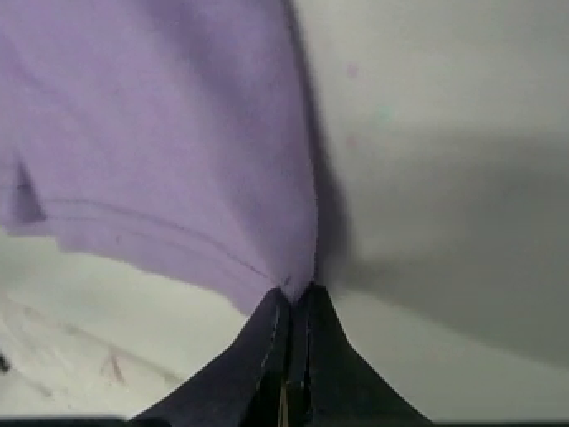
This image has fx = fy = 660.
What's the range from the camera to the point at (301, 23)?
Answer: Roughly 0.121 m from the viewpoint.
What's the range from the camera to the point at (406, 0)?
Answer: Roughly 0.105 m from the viewpoint.
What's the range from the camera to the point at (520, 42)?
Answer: Roughly 0.097 m from the viewpoint.
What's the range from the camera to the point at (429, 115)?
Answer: Roughly 0.116 m from the viewpoint.
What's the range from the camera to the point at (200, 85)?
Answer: Roughly 0.138 m from the viewpoint.
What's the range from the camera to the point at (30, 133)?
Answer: Roughly 0.196 m from the viewpoint.
